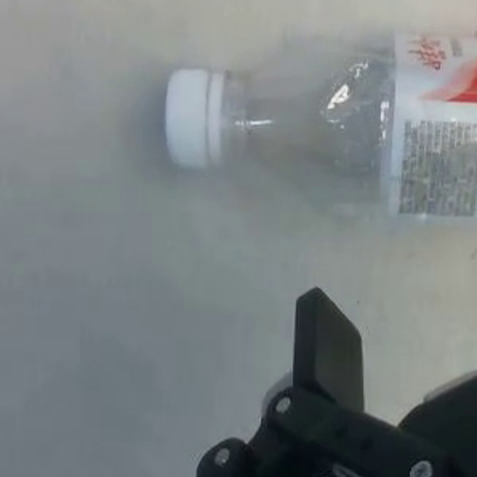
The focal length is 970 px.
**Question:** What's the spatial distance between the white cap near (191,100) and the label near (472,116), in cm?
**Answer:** 9.1 centimeters

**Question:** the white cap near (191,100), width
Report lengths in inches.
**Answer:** 0.7 inches

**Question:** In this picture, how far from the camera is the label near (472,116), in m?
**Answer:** 0.298 meters

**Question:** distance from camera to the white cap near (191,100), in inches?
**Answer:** 12.4 inches

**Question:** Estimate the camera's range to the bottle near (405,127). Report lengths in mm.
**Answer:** 300 millimeters

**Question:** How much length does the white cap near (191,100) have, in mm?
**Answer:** 31 millimeters

